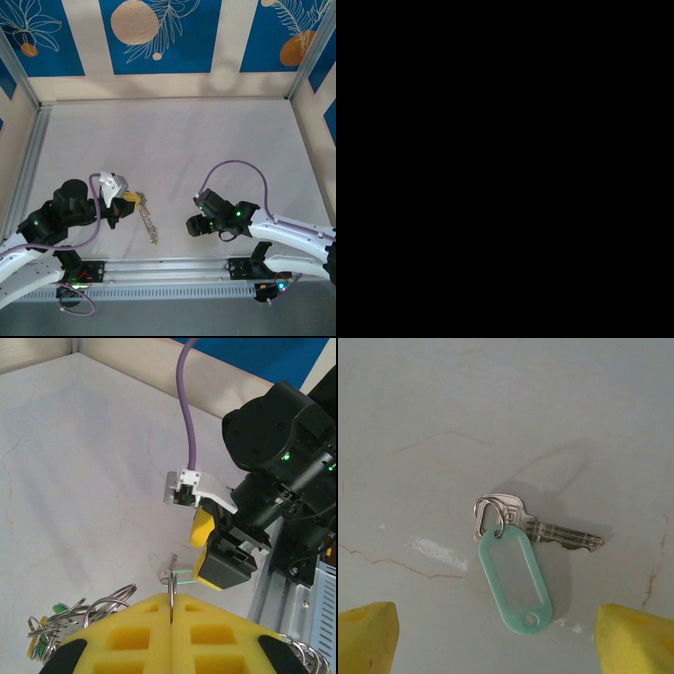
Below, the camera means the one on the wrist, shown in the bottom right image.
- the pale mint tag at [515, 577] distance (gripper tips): 4 centimeters.
